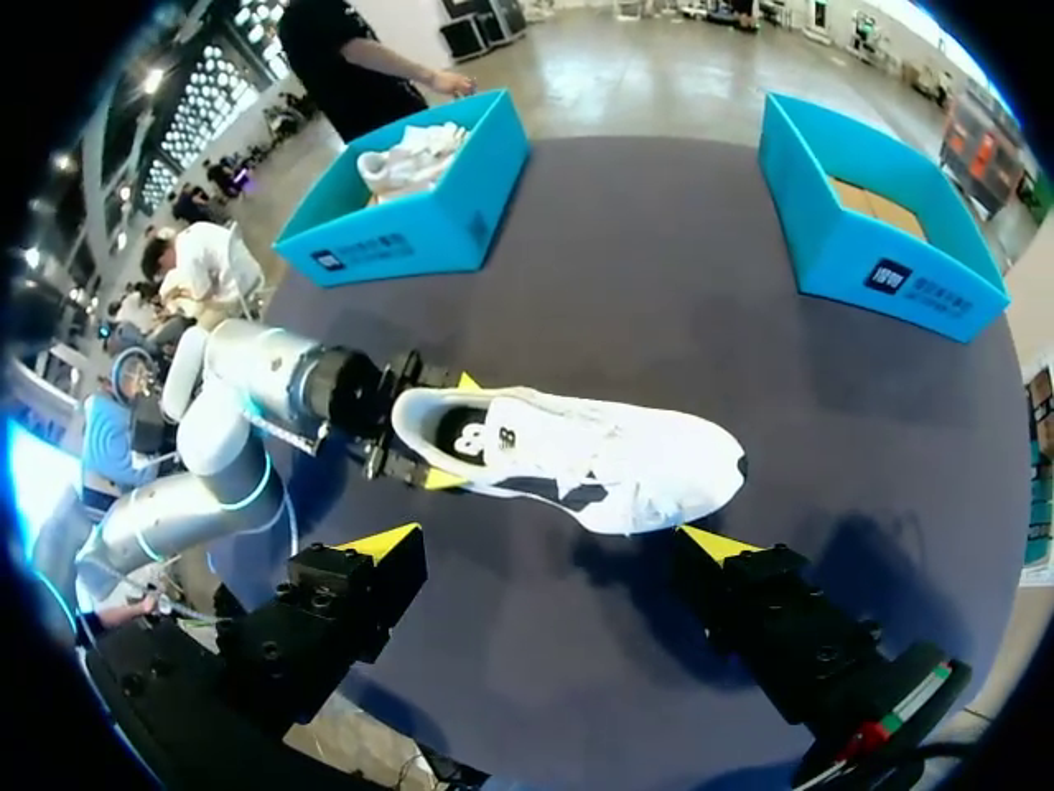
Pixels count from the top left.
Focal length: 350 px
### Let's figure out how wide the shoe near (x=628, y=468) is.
Roughly 8.5 centimeters.

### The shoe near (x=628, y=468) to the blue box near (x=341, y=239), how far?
Best guess: 47.0 centimeters.

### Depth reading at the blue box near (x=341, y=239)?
Its depth is about 38.4 centimeters.

